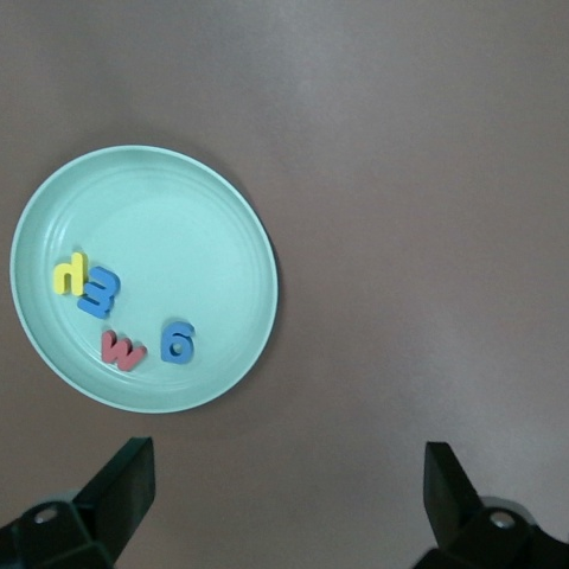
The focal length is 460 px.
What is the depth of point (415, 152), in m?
0.337
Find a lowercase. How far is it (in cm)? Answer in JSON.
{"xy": [100, 289], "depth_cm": 35.4}
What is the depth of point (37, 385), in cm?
38.2
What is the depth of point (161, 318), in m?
0.364
